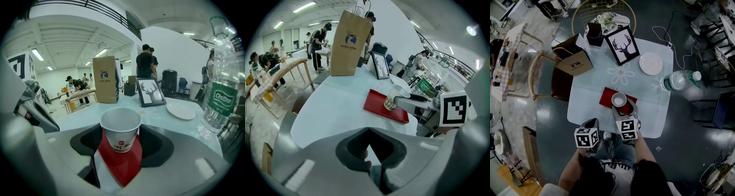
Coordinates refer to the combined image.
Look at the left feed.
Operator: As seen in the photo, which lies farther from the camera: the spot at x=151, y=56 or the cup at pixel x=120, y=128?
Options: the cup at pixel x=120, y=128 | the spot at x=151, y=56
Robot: the spot at x=151, y=56
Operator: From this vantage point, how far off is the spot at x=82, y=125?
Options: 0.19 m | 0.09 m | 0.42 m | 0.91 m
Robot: 0.19 m
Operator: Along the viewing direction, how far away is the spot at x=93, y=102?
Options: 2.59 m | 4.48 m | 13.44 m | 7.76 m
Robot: 2.59 m
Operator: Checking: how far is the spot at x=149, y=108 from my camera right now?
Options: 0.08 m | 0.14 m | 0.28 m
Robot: 0.28 m
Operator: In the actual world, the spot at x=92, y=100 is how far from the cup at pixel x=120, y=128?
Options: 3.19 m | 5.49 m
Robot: 3.19 m
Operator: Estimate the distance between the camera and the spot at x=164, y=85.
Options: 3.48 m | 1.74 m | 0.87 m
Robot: 1.74 m
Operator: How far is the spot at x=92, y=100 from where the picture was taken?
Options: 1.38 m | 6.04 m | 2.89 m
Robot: 2.89 m
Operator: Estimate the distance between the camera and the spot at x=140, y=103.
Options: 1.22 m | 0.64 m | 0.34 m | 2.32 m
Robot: 0.34 m
